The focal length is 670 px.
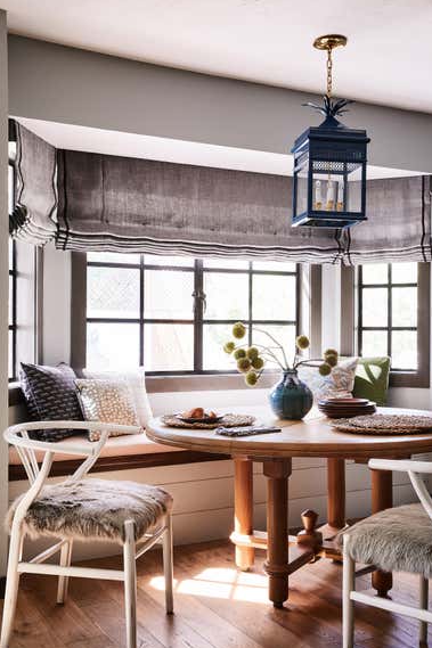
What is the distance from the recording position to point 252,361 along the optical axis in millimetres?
2955

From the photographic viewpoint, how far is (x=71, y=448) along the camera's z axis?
2.33m

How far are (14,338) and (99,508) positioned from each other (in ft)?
5.89

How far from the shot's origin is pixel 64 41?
3.39m

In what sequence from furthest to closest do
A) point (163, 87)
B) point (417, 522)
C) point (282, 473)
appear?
point (163, 87), point (282, 473), point (417, 522)

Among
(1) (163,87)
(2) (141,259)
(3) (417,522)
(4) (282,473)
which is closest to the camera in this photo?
(3) (417,522)

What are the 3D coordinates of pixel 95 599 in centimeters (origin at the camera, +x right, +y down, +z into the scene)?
(-53, 121, 292)

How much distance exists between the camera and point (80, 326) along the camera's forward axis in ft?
13.5

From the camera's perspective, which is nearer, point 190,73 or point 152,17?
point 152,17

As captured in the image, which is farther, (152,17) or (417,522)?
(152,17)

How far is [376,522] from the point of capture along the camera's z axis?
225cm

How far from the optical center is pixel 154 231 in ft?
14.0

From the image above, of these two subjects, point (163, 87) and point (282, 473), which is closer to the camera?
point (282, 473)

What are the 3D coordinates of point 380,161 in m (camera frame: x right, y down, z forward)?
(1.06, -1.05, 4.30)

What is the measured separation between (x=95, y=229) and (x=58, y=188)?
0.32m

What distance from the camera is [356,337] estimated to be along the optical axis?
489cm

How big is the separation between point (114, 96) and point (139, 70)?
0.22 metres

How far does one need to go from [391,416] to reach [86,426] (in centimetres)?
132

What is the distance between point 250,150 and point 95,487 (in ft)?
7.33

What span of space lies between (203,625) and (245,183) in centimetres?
288

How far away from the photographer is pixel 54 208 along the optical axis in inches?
154

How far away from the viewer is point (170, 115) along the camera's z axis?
12.2ft

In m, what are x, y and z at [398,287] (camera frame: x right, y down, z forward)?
(1.31, -0.26, 4.79)
